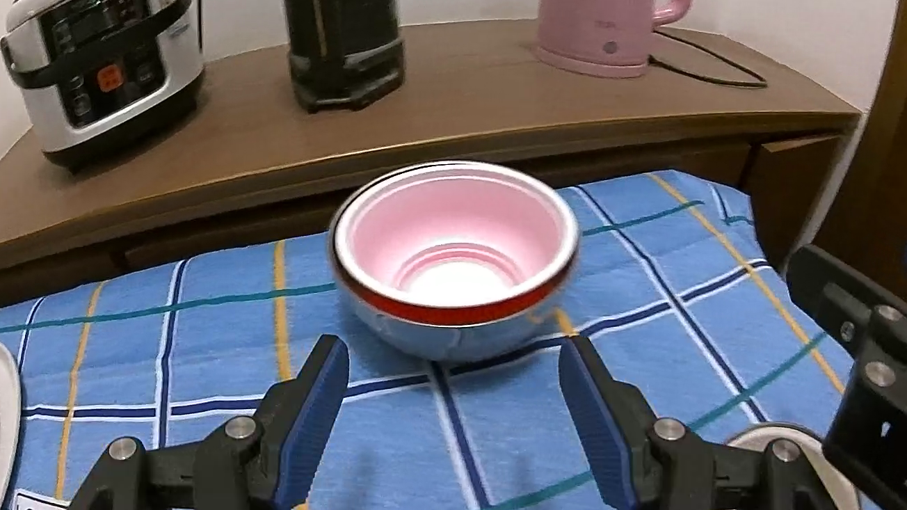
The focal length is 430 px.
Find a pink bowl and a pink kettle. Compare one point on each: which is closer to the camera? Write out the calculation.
Pink bowl: pixel (444, 241), depth ≈ 26.4 cm
Pink kettle: pixel (599, 14), depth ≈ 39.8 cm
Comparison: 26.4 < 39.8
Closer: pink bowl
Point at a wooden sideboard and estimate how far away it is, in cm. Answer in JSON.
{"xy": [255, 169], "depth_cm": 28.7}
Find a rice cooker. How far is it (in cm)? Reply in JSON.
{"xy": [97, 90], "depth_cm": 26.2}
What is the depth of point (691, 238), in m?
0.290
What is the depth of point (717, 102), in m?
0.399
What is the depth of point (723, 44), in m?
0.673
